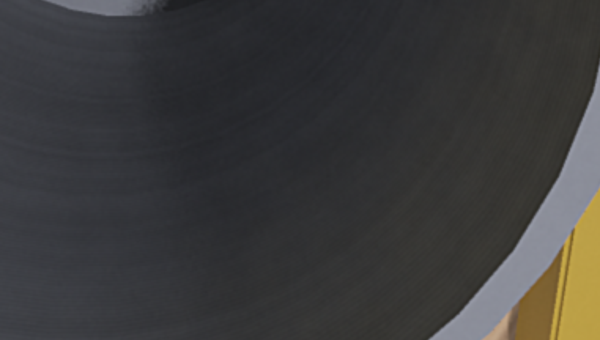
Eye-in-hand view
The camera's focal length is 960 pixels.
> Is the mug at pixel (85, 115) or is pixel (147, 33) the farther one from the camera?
Pixel (147, 33) is further.
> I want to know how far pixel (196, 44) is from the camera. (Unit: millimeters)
Looks like 147 millimeters.
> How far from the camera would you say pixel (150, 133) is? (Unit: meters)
About 0.123 meters.
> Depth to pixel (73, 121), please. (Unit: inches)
I'd say 4.9 inches.
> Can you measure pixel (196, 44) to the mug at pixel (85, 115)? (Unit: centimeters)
Around 2.6 centimeters.
